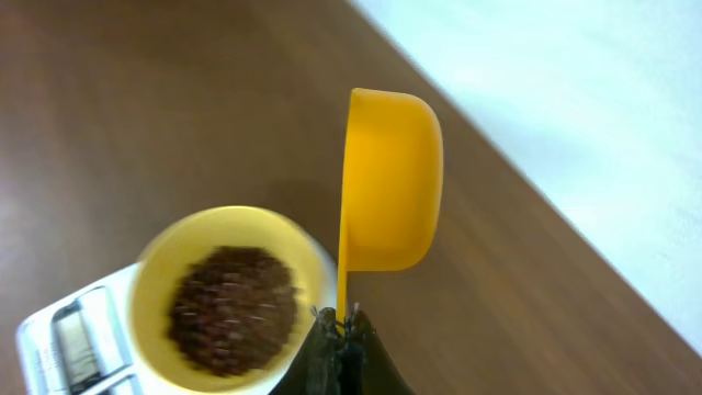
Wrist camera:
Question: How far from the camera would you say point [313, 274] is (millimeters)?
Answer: 248 millimeters

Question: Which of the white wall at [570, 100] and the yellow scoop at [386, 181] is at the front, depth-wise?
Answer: The yellow scoop

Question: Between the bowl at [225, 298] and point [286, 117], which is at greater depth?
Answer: Point [286, 117]

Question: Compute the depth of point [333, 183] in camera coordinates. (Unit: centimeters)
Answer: 38.0 centimeters

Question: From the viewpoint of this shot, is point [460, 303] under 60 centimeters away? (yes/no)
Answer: Yes

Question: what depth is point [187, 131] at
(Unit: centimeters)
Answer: 39.3 centimeters

